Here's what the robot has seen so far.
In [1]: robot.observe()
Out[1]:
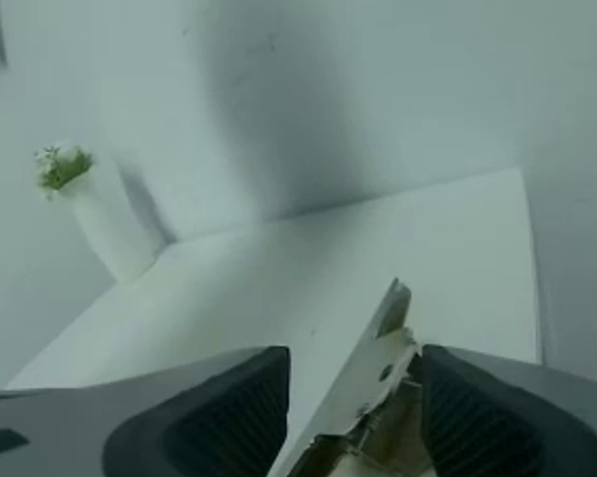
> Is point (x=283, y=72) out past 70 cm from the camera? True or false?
False
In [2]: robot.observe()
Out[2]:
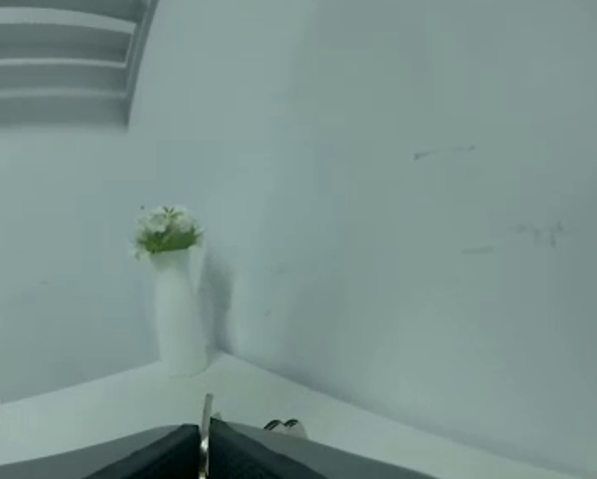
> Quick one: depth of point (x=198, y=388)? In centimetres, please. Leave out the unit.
34.1
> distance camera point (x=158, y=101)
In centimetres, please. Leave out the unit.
67.5
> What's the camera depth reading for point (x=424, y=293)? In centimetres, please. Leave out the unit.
28.4
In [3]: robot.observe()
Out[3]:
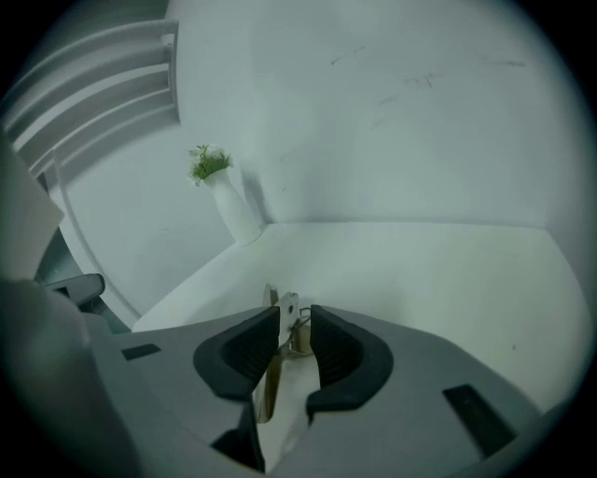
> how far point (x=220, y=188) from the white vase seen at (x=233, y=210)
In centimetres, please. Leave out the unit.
7.4
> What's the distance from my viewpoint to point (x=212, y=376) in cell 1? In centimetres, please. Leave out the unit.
7.7
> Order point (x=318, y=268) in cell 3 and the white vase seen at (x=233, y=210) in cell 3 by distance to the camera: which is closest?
point (x=318, y=268) in cell 3
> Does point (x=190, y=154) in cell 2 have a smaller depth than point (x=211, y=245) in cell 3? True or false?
True
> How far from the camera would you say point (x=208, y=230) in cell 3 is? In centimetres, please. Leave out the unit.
67.4
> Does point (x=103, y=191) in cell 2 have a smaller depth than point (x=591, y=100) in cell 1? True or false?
False
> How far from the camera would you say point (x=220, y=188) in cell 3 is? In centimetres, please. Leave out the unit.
35.4
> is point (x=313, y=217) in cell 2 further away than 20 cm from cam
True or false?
True
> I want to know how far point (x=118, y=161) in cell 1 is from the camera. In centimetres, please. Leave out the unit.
76.9
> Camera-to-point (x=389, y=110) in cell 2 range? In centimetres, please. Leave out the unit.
30.3
